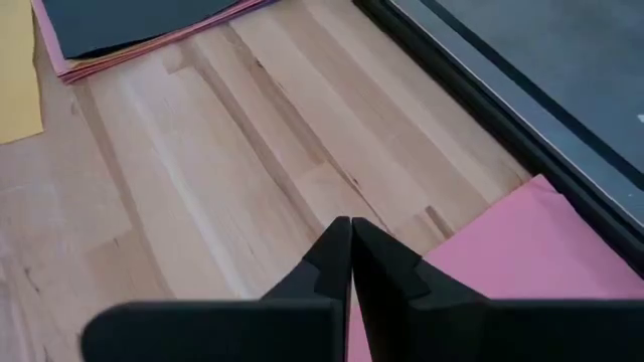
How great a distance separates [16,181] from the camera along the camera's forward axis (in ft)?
0.921

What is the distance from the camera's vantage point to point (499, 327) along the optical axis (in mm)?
34

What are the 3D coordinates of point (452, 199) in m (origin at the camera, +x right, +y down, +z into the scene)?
(0.115, 0.016, 0.281)

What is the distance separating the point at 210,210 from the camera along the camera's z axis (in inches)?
10.73

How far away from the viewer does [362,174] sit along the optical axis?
289mm

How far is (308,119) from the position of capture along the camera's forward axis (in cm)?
31.4

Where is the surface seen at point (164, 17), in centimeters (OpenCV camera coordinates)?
(-17.6, -18.6, 36.9)

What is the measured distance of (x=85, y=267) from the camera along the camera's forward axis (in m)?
0.251

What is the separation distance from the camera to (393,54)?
1.155 feet

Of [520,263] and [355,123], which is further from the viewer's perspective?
[355,123]

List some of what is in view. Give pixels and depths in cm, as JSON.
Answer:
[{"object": "pink sheet", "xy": [503, 250], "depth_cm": 26.2}]

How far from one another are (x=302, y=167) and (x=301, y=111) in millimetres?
62

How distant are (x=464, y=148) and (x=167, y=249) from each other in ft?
0.896

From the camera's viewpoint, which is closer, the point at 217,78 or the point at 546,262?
the point at 546,262

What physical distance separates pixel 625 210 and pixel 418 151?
17.2 cm

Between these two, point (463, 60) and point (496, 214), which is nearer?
point (496, 214)

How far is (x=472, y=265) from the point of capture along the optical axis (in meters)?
0.256

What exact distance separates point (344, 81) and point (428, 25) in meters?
0.116
